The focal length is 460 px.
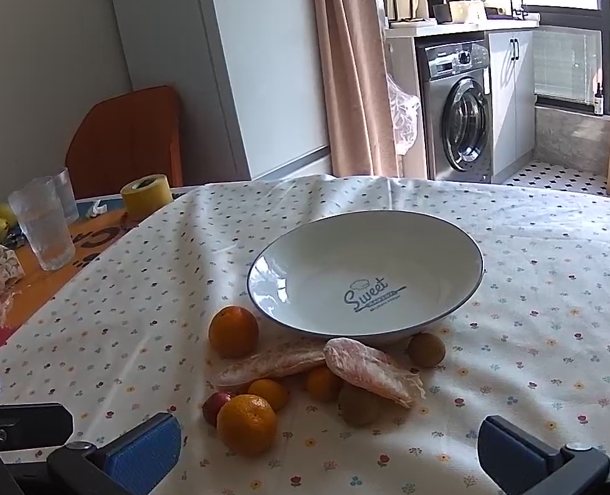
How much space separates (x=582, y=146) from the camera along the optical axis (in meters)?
2.503

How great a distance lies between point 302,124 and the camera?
1363mm

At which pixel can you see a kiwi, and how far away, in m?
[359, 406], 0.292 m

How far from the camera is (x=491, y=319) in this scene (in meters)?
0.369

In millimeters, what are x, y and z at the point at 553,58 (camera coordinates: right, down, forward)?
(1530, -1244, 2465)

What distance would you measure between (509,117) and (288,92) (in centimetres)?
158.7

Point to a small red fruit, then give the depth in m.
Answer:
(215, 407), 0.307 m

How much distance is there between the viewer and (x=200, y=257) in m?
0.531

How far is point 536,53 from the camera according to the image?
8.213ft

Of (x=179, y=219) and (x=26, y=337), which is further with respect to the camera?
(x=179, y=219)

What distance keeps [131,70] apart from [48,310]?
3.875 feet

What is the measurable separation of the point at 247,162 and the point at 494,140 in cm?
153.7

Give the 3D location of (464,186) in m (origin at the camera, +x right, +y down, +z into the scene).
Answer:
(0.223, -0.090, 0.626)

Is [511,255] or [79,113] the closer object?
[511,255]

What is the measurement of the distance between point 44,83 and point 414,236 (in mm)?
1350

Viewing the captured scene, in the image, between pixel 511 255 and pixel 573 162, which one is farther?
pixel 573 162

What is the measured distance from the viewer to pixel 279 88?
1271 mm

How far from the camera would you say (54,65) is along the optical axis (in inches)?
50.10

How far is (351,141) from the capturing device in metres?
1.455
